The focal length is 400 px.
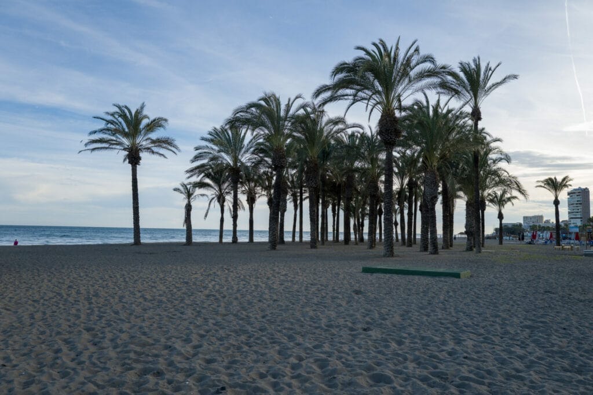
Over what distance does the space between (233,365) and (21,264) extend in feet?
50.1

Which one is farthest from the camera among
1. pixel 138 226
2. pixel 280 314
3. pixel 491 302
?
pixel 138 226

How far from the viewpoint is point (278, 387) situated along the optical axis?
417cm

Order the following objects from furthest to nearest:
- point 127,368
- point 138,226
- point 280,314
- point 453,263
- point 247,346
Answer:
1. point 138,226
2. point 453,263
3. point 280,314
4. point 247,346
5. point 127,368

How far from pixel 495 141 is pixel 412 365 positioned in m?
26.2

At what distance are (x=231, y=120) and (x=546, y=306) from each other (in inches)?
873

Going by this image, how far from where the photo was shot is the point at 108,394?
13.0ft

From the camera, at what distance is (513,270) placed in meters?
15.2

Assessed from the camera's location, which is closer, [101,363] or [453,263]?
[101,363]

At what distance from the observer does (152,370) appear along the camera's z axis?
4.63 metres

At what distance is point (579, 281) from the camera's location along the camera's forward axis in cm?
1212

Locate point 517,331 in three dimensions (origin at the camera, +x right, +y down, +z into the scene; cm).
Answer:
(358, 216, 641)

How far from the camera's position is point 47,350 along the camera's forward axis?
5.27 m

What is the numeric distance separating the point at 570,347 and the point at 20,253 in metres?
26.1

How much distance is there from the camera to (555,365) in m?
4.87

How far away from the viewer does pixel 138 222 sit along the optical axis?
3238cm

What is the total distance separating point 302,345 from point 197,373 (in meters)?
1.63

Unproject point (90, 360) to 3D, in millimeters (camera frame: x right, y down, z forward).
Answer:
(-2571, 2030, 4934)

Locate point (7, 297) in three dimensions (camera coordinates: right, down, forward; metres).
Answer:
(-6.49, 2.24, 8.89)

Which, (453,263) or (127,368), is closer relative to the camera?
(127,368)

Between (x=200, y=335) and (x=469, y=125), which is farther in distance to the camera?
(x=469, y=125)

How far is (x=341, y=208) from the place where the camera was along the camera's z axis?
5272 cm

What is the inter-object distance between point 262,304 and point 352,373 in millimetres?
3916
